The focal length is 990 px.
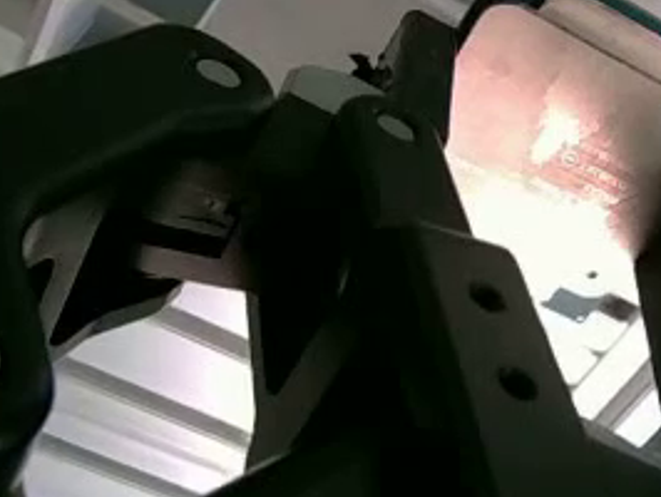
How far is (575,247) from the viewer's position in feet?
0.493

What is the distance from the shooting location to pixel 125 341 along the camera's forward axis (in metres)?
0.348

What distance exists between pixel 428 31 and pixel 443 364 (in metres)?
0.073

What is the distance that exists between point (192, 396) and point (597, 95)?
251 millimetres

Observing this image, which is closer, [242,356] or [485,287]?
[485,287]

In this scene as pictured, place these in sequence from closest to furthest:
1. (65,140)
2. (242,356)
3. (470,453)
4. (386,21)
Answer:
(470,453)
(65,140)
(386,21)
(242,356)

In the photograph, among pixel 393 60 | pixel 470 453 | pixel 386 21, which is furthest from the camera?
pixel 386 21

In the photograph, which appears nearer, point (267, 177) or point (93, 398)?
point (267, 177)

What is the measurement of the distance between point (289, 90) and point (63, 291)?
0.122 ft

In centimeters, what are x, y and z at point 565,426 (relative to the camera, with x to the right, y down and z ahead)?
(1.9, 1.4, 7.7)

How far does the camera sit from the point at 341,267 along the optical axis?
0.326 ft

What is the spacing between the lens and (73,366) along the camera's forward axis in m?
0.360

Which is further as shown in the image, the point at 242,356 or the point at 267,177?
the point at 242,356

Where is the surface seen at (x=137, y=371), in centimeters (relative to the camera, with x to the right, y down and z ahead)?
(-6.5, 4.2, 35.6)

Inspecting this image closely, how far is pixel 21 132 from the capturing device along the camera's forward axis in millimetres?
91

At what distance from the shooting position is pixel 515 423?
0.074 m

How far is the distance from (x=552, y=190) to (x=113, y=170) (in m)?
0.073

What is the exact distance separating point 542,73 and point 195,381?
0.800 feet

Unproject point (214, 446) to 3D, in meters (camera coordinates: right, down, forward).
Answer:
(-0.040, 0.071, 0.372)

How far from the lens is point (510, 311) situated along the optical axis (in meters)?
0.086

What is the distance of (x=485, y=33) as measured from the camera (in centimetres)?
13.2

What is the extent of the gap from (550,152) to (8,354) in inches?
3.55

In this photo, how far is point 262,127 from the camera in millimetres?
110
